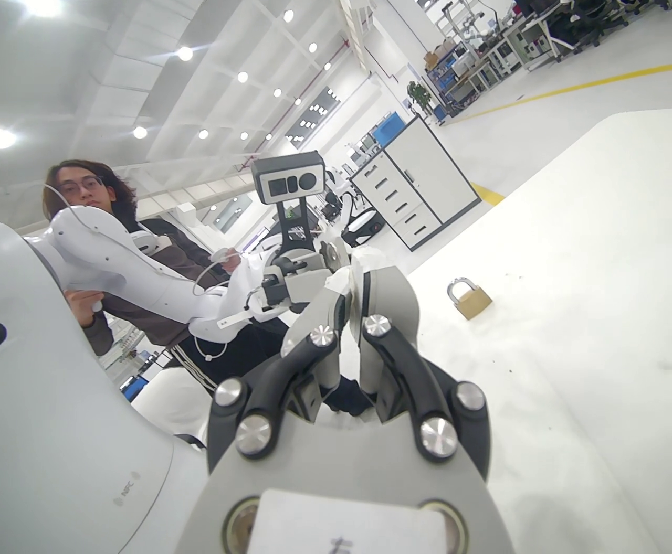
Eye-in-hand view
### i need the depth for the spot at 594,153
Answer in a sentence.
I'd say 38.9 centimetres.

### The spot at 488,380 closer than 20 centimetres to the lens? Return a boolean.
False

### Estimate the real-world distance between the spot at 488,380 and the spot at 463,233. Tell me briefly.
About 34.3 centimetres apart.

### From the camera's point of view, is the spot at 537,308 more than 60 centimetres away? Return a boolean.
False

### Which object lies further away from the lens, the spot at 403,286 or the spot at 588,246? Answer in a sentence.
The farther one is the spot at 588,246.

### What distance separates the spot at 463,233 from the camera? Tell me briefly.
Approximately 53.6 centimetres.

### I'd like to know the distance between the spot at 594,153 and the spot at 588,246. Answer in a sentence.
I'd say 22.4 centimetres.

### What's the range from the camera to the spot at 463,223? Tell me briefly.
Estimated at 188.3 centimetres.

